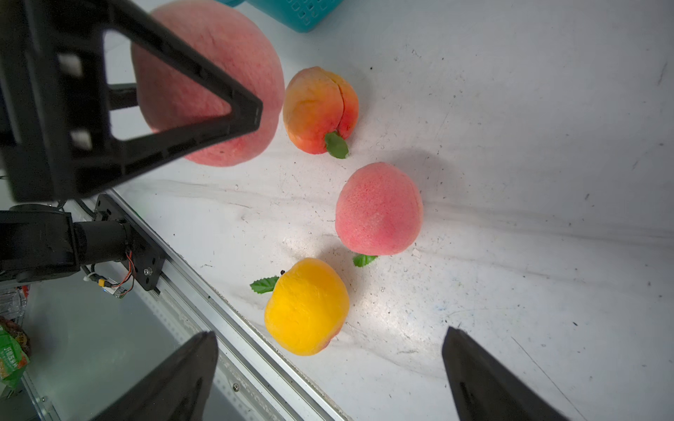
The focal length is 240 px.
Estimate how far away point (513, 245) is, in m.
0.19
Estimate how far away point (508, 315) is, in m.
0.19
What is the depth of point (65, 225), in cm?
30.8
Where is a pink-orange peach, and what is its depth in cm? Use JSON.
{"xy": [380, 206], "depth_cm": 16.9}
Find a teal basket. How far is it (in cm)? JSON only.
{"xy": [300, 15], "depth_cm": 23.5}
